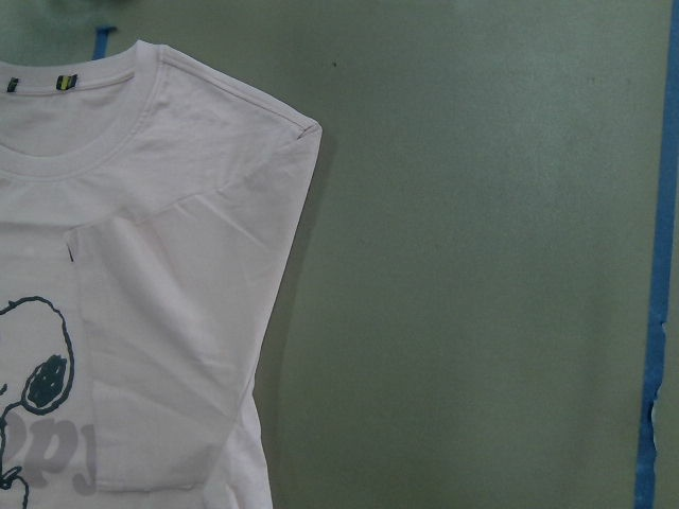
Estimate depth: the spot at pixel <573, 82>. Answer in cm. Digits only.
31.2
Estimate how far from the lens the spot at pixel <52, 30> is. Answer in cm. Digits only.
38.8
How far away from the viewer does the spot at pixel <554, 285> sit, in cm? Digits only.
29.2
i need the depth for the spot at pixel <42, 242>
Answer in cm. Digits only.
35.4
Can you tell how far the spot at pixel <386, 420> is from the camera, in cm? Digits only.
29.5
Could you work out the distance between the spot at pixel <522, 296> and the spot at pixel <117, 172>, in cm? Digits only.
29.0
